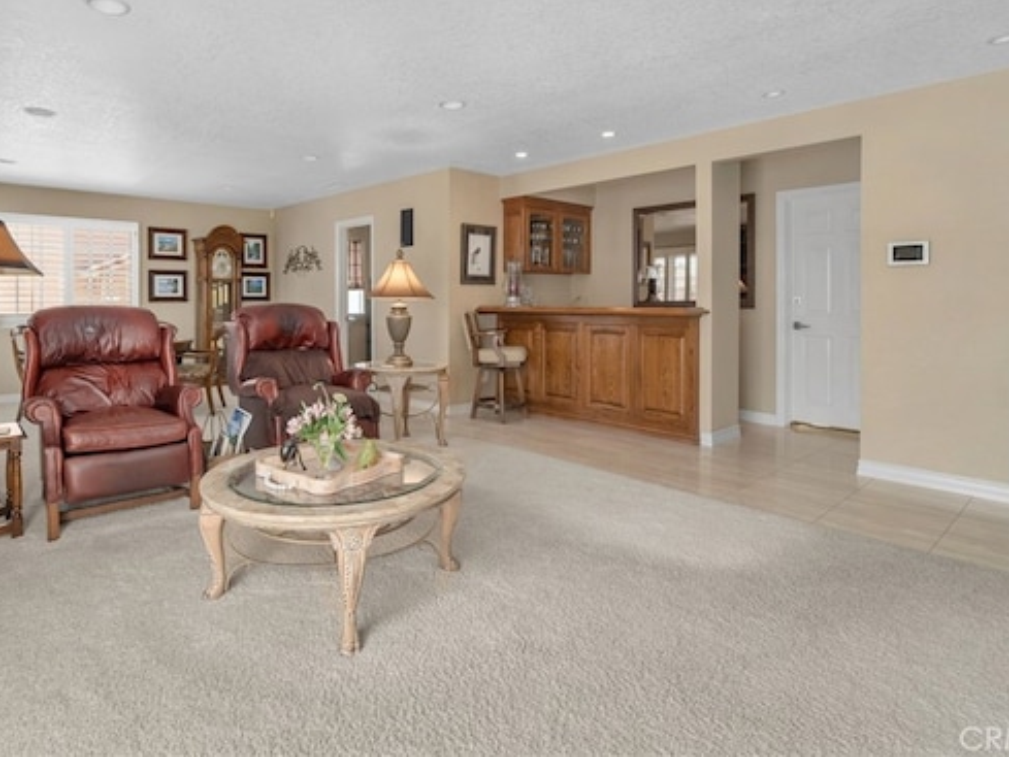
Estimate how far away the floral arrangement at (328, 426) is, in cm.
240.6
